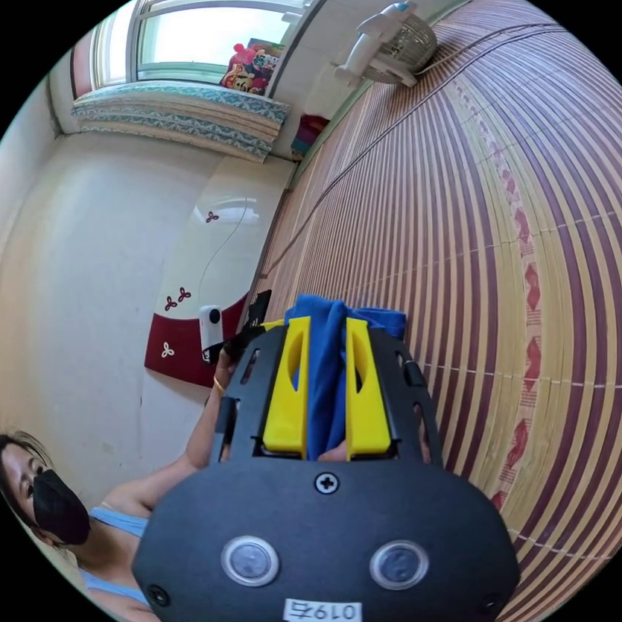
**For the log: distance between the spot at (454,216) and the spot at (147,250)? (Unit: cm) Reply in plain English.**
They're about 185.0 centimetres apart.

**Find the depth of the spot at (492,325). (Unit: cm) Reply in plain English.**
Estimated at 10.3 centimetres.

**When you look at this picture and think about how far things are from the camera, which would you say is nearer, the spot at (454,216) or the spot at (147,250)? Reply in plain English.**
The nearer one is the spot at (454,216).

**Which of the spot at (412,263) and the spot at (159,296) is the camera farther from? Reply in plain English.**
The spot at (159,296).

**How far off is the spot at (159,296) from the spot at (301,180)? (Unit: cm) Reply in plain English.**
About 127.3 centimetres, straight-line.

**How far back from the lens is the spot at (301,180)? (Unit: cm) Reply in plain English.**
127.1 centimetres.

